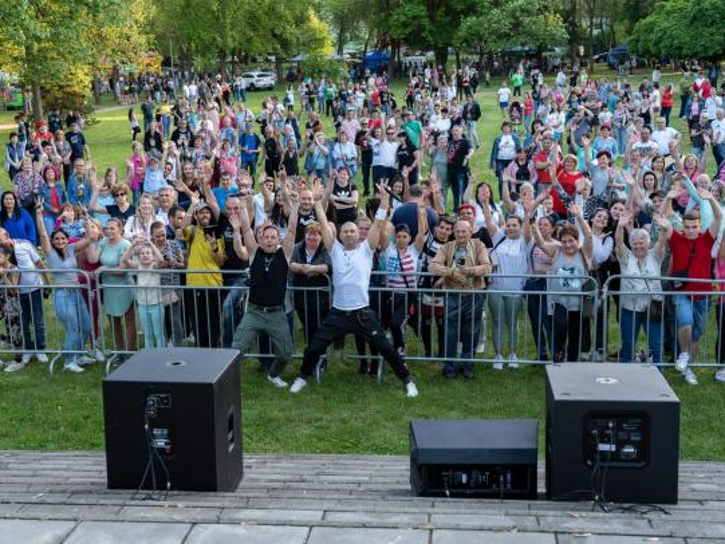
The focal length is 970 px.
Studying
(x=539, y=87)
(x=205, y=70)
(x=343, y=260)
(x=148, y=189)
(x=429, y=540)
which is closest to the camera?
(x=429, y=540)

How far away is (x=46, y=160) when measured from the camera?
18.6 m

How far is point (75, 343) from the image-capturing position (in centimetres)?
1062

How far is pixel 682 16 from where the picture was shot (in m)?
45.3

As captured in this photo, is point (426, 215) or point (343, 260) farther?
point (426, 215)

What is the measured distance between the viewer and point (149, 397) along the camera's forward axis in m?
6.11

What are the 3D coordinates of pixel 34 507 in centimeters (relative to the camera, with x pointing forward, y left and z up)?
(558, 190, -136)

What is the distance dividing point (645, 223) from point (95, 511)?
8614 millimetres

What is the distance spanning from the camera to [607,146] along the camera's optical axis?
1786cm

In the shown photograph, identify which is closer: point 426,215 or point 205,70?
point 426,215

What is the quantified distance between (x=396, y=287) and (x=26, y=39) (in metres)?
19.4

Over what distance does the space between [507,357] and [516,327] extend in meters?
0.39

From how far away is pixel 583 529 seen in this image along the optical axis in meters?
5.09

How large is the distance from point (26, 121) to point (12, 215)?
22269mm

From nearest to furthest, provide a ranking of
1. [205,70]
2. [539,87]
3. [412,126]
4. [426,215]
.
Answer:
1. [426,215]
2. [412,126]
3. [539,87]
4. [205,70]

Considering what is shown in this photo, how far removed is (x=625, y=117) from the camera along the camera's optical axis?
24288 millimetres

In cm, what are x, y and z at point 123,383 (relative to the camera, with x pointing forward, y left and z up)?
(613, 151, -71)

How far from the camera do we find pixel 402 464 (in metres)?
7.83

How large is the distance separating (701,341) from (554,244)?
2.07m

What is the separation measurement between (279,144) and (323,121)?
16338 mm

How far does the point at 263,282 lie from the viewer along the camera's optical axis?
31.4 feet

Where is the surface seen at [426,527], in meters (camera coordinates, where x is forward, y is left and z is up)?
(5.20, -0.34, -1.37)

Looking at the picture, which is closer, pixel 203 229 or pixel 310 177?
pixel 203 229
